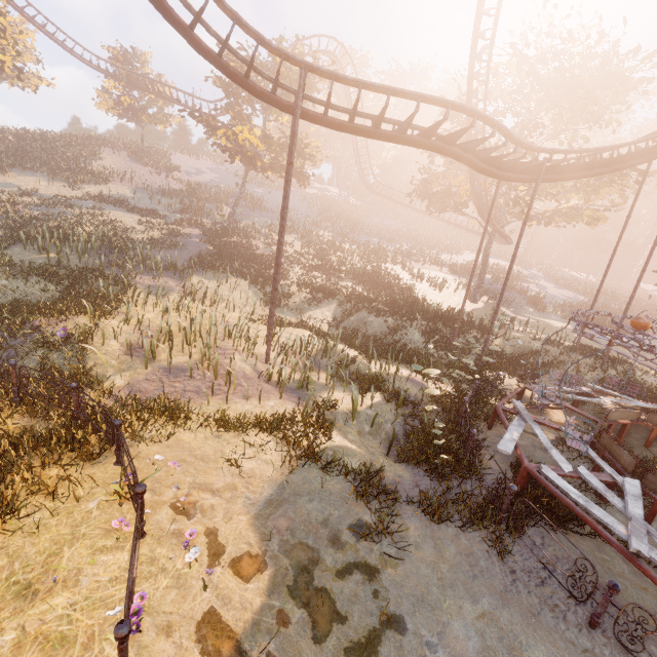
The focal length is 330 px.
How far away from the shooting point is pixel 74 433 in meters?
7.18

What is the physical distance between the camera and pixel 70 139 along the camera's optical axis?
4131 centimetres

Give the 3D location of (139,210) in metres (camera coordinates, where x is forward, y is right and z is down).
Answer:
(29.98, -17.29, -10.73)

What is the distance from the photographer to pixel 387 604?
4.82 m

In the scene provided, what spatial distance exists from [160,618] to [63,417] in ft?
18.3

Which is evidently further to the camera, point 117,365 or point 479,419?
point 479,419

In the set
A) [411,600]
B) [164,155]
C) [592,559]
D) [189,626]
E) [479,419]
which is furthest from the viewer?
[164,155]

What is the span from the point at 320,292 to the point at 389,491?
52.2 ft

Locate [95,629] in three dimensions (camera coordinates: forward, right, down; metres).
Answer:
(4.16, -2.95, 3.82)

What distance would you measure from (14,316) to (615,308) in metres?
53.0

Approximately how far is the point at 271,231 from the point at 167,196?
13162mm

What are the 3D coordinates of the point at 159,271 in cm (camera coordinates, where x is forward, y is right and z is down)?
(1764, -907, -306)

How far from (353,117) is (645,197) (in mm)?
69528

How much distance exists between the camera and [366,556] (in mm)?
5781

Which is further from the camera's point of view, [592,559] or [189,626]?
[592,559]

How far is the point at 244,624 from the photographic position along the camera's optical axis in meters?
4.51

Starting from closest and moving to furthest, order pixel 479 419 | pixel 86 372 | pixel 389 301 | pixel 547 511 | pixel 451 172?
pixel 547 511 < pixel 86 372 < pixel 479 419 < pixel 389 301 < pixel 451 172

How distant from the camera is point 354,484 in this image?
7.40m

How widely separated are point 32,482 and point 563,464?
11.3 meters

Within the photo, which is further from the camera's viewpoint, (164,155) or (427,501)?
(164,155)

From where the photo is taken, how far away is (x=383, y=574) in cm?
553

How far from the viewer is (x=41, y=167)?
3288 cm

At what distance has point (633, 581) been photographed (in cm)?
663
